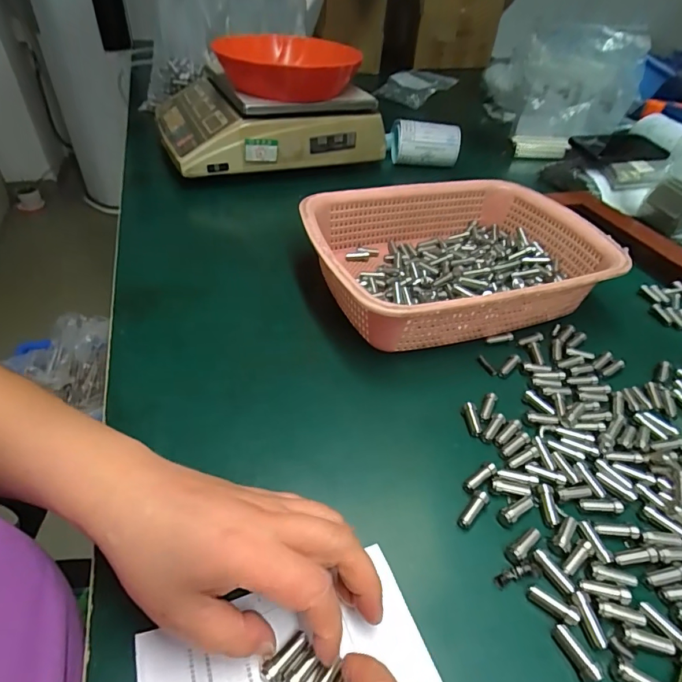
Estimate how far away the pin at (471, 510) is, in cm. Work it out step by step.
Edges: (486, 491), (460, 528)
True size: about 3.0 cm
Apparent size = sqrt((486 - 460)^2 + (528 - 491)^2) = 45 px
Focal length: about 440 px
Distance = focal length * true size / apparent size = 440 * 3.0 / 45 = 29.3 cm
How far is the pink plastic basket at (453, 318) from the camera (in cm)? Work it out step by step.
Edges: (323, 277), (626, 250)
True size: about 32.3 cm
Apparent size = sqrt((626 - 323)^2 + (277 - 250)^2) = 304 px
Distance = focal length * true size / apparent size = 440 * 32.3 / 304 = 46.7 cm
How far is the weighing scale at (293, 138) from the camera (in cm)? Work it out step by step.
Edges: (159, 130), (379, 111)
True size: about 37.1 cm
Apparent size = sqrt((379 - 159)^2 + (130 - 111)^2) = 221 px
Distance = focal length * true size / apparent size = 440 * 37.1 / 221 = 73.9 cm
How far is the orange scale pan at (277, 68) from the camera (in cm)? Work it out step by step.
Edges: (210, 47), (362, 61)
True size: about 23.0 cm
Apparent size = sqrt((362 - 210)^2 + (61 - 47)^2) = 153 px
Distance = focal length * true size / apparent size = 440 * 23.0 / 153 = 66.1 cm
